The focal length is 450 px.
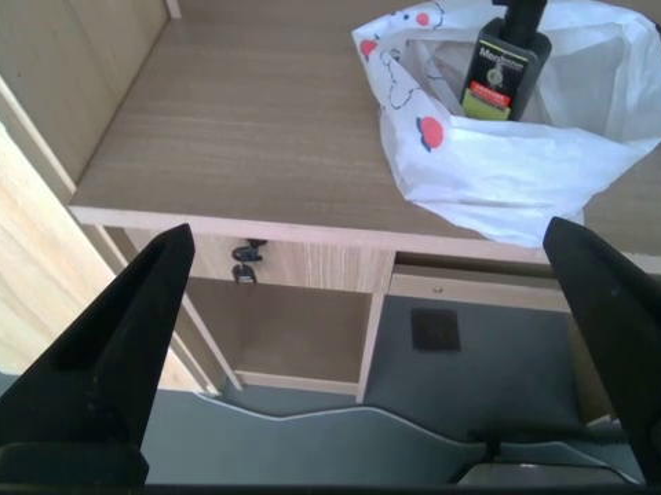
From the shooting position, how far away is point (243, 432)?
983 millimetres

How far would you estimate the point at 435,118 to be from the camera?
0.359 m

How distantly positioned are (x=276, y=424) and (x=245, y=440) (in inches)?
2.87

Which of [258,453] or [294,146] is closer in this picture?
[294,146]

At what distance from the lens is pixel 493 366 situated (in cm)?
107.2

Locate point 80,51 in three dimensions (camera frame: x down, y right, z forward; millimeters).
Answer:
(-188, -239, 431)

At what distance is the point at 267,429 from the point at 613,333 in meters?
0.987

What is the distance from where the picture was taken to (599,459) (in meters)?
0.963

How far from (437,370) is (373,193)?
2.447 ft

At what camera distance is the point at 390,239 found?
41.6cm

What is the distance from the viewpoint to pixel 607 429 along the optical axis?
3.254 feet

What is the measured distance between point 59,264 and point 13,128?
0.718ft

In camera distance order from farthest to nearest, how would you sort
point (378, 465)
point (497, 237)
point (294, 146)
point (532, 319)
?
1. point (532, 319)
2. point (378, 465)
3. point (294, 146)
4. point (497, 237)

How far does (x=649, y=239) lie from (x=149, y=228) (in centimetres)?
46.7

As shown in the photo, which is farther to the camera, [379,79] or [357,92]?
[357,92]

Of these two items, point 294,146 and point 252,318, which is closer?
point 294,146

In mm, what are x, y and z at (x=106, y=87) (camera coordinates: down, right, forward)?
(-170, -237, 478)

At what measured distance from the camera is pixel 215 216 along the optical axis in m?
0.419

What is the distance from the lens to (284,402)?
1.021m

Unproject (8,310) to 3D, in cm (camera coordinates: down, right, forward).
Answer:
(9.6, -49.1, 68.0)

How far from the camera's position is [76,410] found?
74 millimetres

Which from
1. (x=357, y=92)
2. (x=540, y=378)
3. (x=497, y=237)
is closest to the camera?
(x=497, y=237)

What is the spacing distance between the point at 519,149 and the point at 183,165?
0.311 meters
